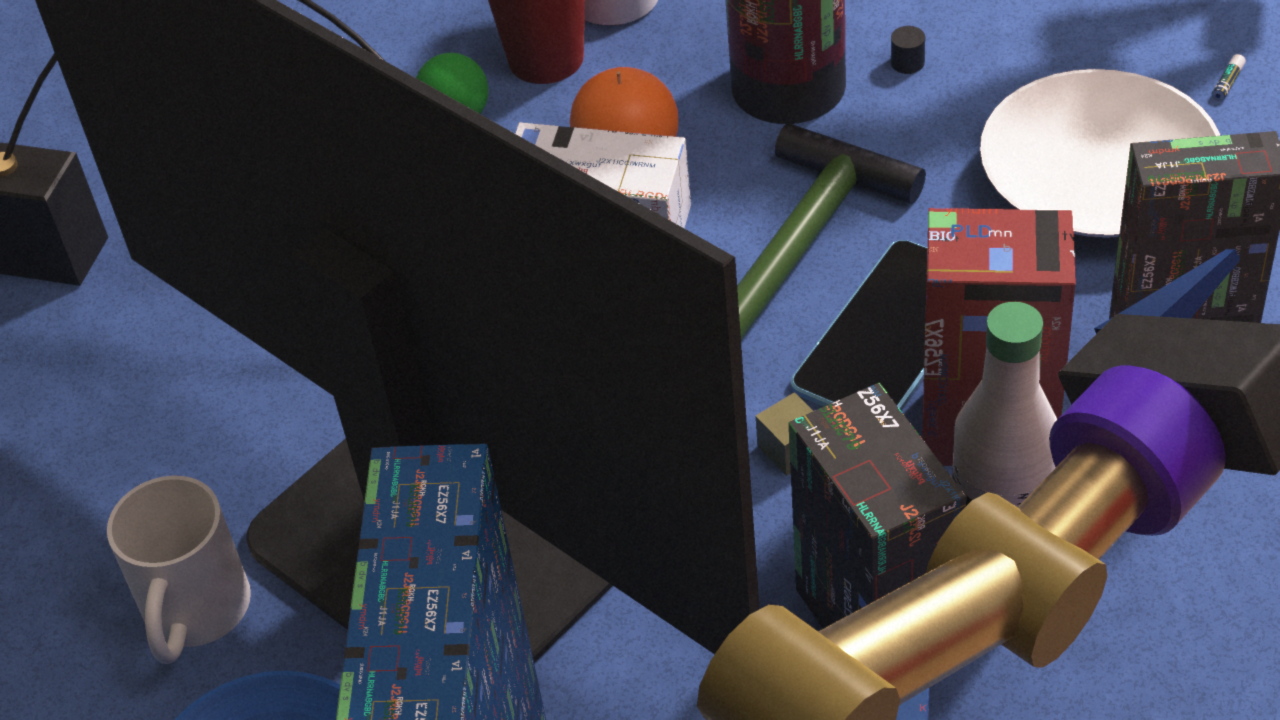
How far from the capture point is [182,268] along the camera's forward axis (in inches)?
54.77

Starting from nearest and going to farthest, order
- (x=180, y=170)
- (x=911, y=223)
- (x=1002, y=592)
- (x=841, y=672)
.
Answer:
1. (x=841, y=672)
2. (x=1002, y=592)
3. (x=180, y=170)
4. (x=911, y=223)

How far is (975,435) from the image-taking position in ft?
4.020

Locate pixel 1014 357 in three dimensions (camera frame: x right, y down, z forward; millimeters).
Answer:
(204, -1, 1174)

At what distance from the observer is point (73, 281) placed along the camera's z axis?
1.573m

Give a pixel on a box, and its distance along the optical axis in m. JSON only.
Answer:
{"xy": [863, 503], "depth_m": 1.183}

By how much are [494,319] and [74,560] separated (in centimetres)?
43.7

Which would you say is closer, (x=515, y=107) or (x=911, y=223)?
(x=911, y=223)

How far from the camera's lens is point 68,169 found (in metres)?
1.534

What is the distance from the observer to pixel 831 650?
0.821m

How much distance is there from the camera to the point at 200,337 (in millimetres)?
1534

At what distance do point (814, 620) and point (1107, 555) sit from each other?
0.189 metres

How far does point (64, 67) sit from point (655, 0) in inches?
22.05

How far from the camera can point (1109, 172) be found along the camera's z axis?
5.128ft

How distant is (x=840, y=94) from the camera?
1.638 meters

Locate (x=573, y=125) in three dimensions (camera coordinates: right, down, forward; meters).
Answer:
(-0.049, -0.172, 1.578)

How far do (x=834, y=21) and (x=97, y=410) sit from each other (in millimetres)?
596

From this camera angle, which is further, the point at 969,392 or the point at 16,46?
the point at 16,46
